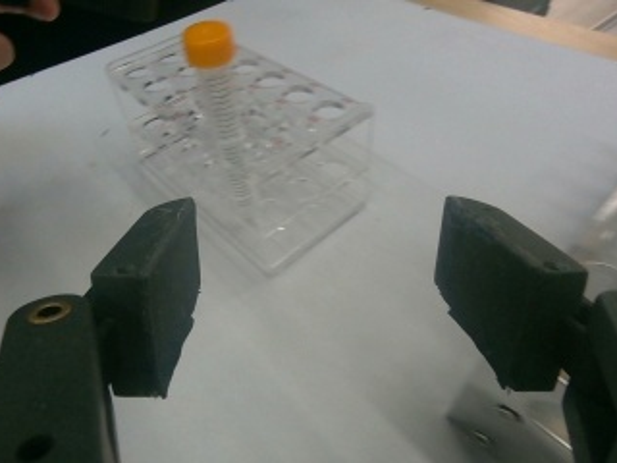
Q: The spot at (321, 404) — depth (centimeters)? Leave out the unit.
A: 18.9
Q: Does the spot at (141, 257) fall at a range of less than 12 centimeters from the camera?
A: yep
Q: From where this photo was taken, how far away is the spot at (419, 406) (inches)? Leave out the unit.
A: 7.4
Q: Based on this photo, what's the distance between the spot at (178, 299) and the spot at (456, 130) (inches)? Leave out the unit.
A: 11.3
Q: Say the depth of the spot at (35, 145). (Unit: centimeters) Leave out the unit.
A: 32.9
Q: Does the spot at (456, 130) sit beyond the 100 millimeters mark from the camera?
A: yep
